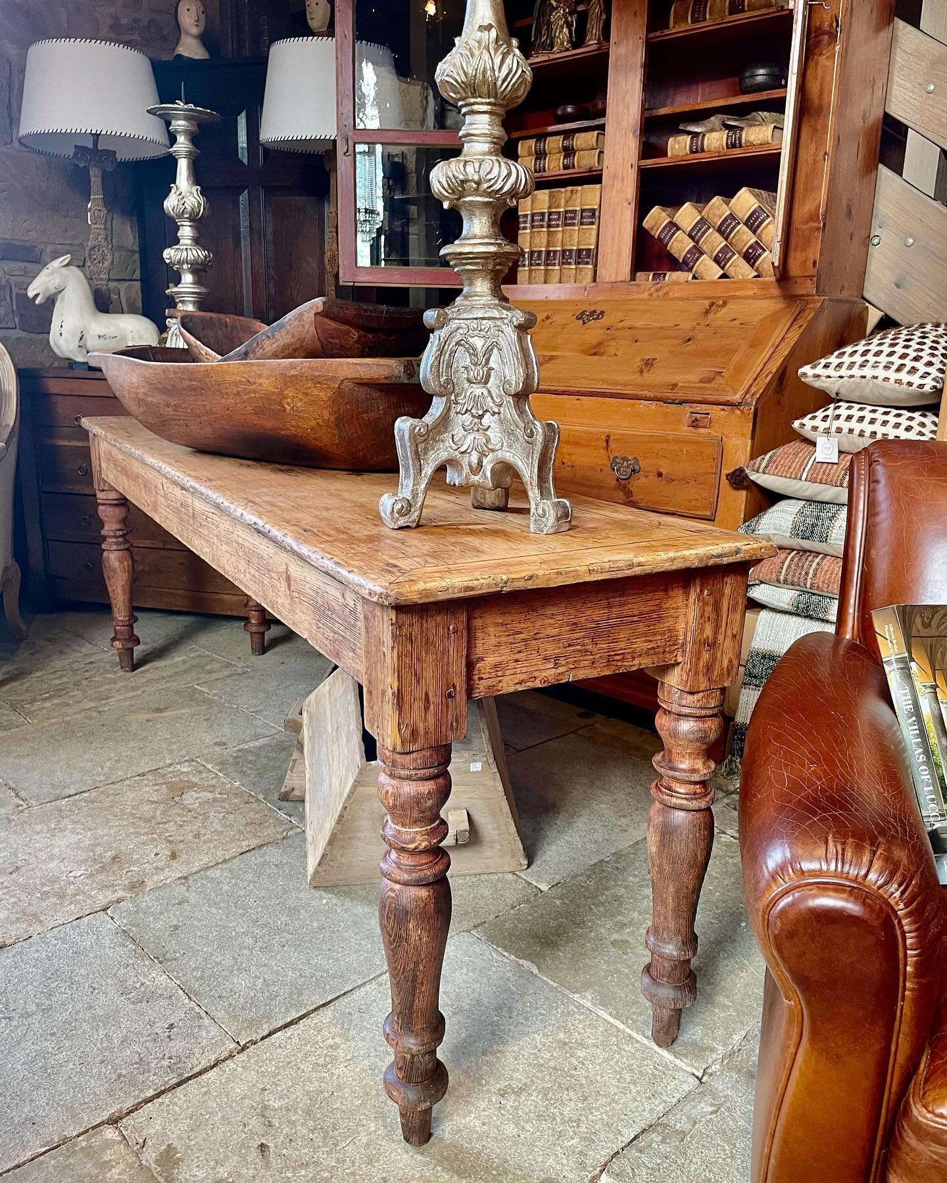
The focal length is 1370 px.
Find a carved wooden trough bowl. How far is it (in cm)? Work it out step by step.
Position in the image: (272, 405)
Endpoints: (112, 388), (419, 417)
Size in the image = sqrt((419 - 112)^2 + (417 - 388)^2) = 308 px
Actual size: about 58.8 cm
Distance from the camera = focal length * actual size / size in the image = 1370 * 58.8 / 308 = 261.5 cm
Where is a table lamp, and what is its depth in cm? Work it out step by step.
Position in the image: (90, 123)
Endpoints: (81, 41), (106, 307)
Size in the image = sqrt((106 - 81)^2 + (307 - 41)^2) = 267 px
Actual size: about 80.7 cm
Distance from the camera = focal length * actual size / size in the image = 1370 * 80.7 / 267 = 414.1 cm
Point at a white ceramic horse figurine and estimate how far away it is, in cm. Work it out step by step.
Position in the image: (84, 316)
Endpoints: (33, 280), (155, 344)
Size in the image = sqrt((155 - 33)^2 + (344 - 280)^2) = 138 px
Actual size: about 41.8 cm
Distance from the camera = focal length * actual size / size in the image = 1370 * 41.8 / 138 = 415.0 cm
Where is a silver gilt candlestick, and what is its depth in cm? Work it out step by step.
Position in the image: (186, 211)
Endpoints: (181, 100), (181, 343)
Size in the image = 343 - 100 = 243 px
Actual size: about 70.8 cm
Distance from the camera = focal length * actual size / size in the image = 1370 * 70.8 / 243 = 399.2 cm
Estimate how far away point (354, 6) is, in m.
3.88
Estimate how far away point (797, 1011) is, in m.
1.85
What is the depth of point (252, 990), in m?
2.48
